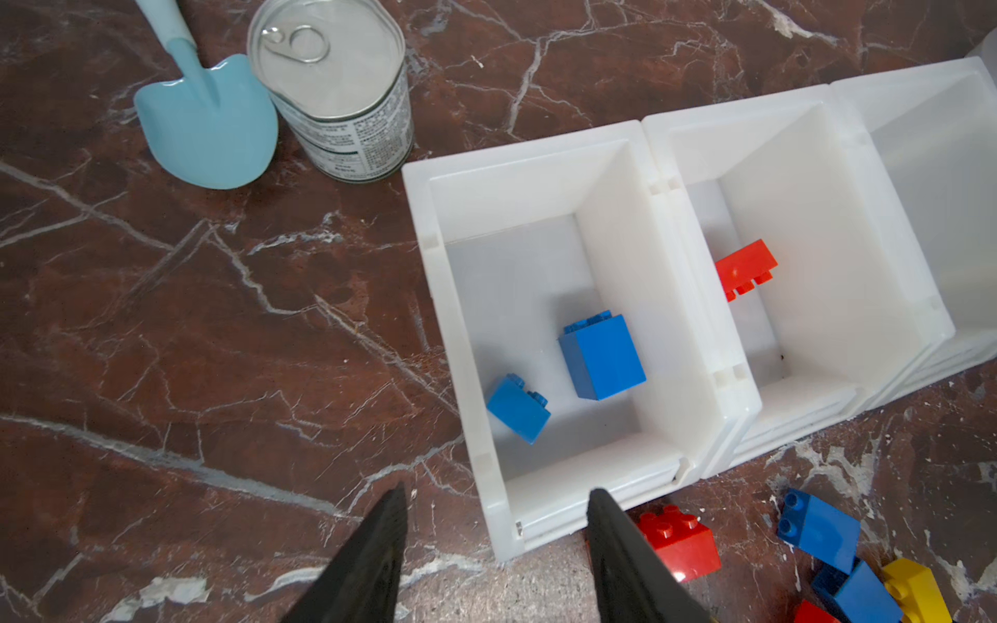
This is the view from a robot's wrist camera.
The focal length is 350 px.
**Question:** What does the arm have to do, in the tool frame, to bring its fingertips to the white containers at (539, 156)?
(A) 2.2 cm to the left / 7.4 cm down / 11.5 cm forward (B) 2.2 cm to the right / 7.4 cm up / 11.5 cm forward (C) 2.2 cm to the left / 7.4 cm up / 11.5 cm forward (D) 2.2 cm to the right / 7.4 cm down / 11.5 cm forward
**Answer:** B

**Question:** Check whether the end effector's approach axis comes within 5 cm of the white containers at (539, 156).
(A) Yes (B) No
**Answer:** B

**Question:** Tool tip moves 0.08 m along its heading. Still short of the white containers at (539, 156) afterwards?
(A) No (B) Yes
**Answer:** B

